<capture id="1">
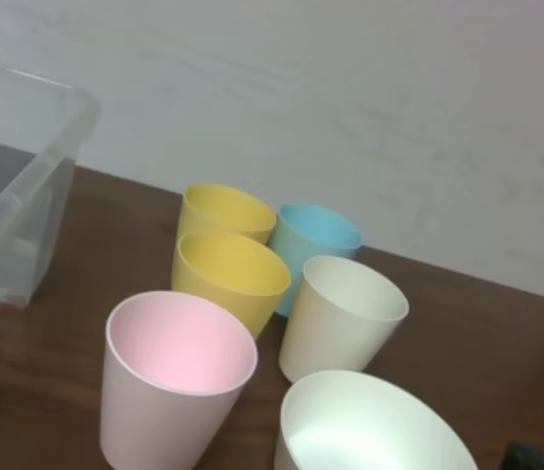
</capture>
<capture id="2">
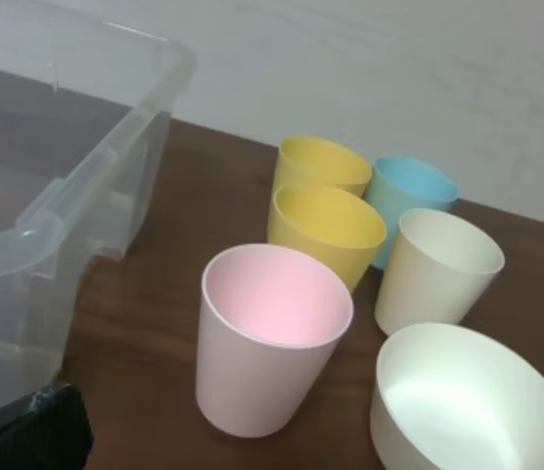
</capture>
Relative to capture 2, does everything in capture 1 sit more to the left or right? left
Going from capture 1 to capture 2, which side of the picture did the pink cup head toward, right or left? right
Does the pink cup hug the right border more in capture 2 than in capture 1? yes
